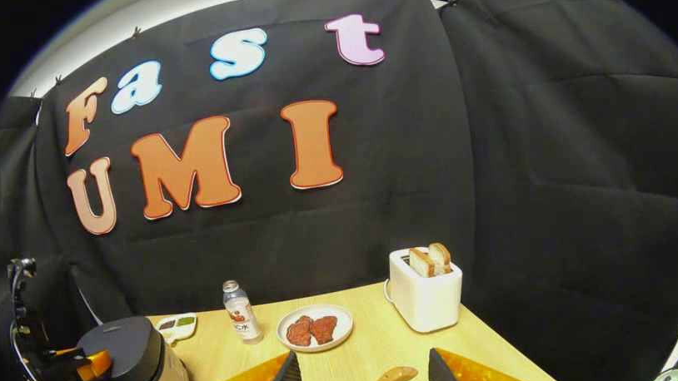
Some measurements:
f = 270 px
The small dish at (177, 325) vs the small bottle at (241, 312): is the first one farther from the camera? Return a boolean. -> True
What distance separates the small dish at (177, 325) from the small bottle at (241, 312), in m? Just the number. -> 0.329
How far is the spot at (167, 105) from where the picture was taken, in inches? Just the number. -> 26.8
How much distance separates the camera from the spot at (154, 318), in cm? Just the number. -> 68.6
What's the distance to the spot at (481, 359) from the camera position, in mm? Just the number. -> 341
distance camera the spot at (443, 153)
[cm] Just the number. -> 83.6
